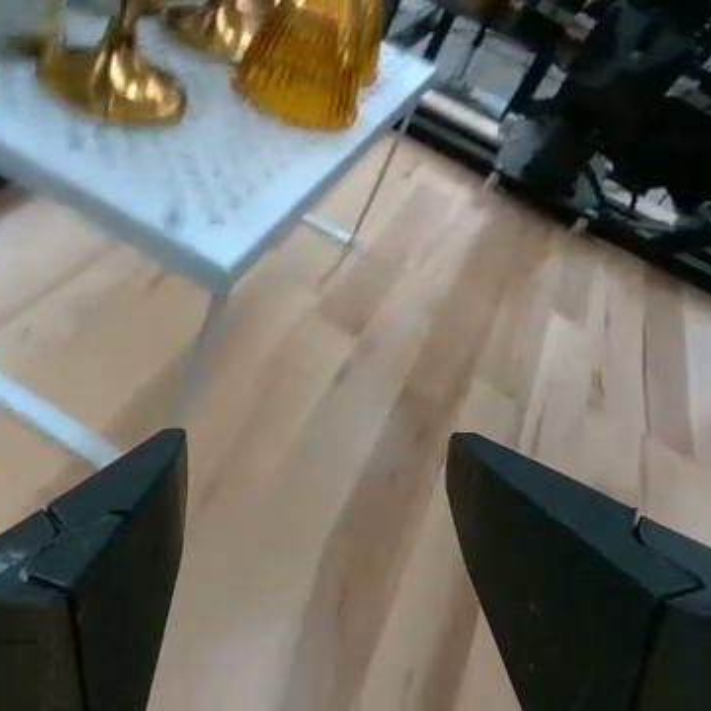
Operator: In this camera frame, is the amber ribbed holder at x=295, y=78 above or below where the gripper is pointing, i.e. should it move up or down?
Robot: up
Operator: How far forward along the tool axis does the amber ribbed holder at x=295, y=78 sit relative to the gripper's fingertips? I need it in inches.
Robot: 9.7
